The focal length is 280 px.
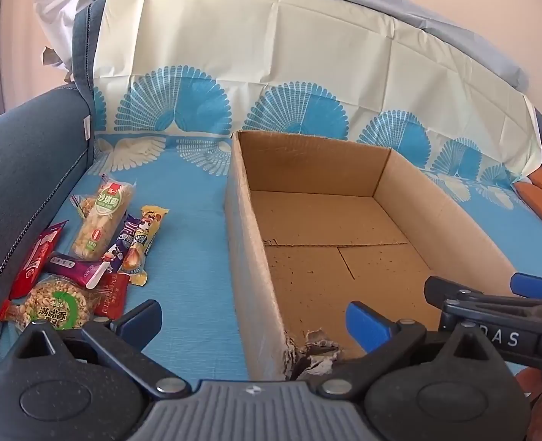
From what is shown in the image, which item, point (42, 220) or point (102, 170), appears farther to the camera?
point (102, 170)

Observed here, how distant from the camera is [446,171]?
799 mm

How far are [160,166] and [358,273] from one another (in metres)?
0.428

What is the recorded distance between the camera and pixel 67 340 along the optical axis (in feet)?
0.235

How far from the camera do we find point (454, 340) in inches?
2.83

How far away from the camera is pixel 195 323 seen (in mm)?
275

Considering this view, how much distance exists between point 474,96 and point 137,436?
1.092 metres

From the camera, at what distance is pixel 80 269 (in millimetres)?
261

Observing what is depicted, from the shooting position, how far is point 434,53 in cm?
63.3

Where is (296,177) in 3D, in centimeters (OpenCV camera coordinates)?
(4.2, -7.0, 45.8)

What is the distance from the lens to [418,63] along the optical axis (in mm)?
638

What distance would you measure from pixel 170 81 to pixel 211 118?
0.129 m

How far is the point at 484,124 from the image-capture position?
0.752 m

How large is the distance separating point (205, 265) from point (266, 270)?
0.630 ft

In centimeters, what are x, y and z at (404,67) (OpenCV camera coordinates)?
(37.6, -42.8, 63.7)

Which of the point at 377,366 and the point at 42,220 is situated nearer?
the point at 377,366

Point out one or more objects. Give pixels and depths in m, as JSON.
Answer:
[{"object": "long rice bar", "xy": [100, 220], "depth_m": 0.304}, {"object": "empty brown cardboard box", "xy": [408, 193], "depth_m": 0.419}, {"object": "round peanut cake", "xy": [58, 308], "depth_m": 0.211}]

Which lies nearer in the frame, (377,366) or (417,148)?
(377,366)
